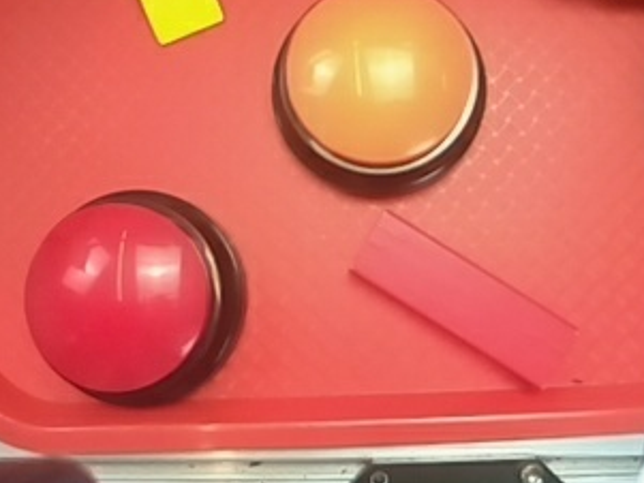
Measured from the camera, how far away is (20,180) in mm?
311

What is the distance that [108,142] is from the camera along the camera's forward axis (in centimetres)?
31.0

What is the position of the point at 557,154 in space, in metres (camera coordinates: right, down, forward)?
(0.100, -0.037, 0.293)

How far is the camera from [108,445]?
0.932 ft

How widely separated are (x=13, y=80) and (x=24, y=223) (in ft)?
0.208

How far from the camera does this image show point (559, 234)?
0.290 metres

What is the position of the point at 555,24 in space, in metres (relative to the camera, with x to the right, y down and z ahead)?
(0.101, -0.095, 0.299)

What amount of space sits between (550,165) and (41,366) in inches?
9.06

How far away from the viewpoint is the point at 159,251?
259 millimetres

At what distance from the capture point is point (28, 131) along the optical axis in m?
0.313

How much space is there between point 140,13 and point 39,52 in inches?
1.85

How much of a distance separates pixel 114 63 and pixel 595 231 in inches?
8.63

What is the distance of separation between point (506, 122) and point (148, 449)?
7.82 inches

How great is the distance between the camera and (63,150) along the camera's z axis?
0.311 meters

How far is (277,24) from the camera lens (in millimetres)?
310

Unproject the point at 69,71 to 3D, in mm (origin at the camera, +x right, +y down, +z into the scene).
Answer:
(-110, -74, 315)

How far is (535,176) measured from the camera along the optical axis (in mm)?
293

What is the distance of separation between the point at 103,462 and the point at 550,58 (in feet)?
0.838
